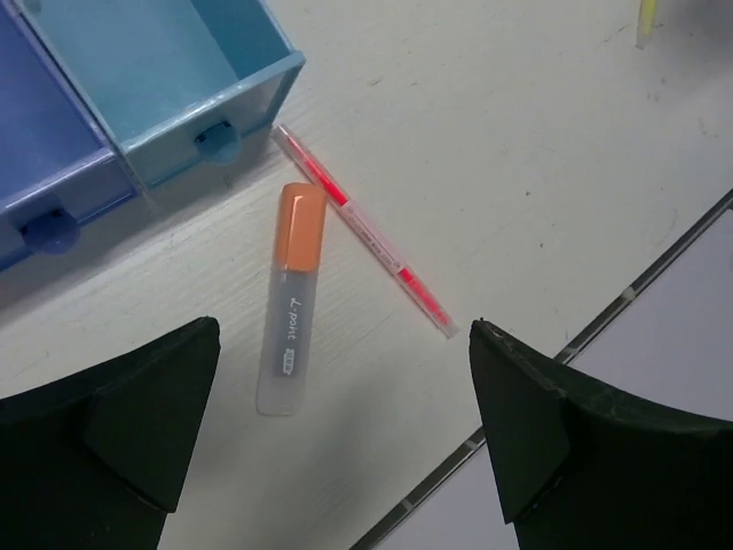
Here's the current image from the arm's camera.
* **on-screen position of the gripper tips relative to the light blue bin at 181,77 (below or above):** Below.
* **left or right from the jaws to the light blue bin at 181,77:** Left.
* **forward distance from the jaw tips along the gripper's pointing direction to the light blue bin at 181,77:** 5.2 in.
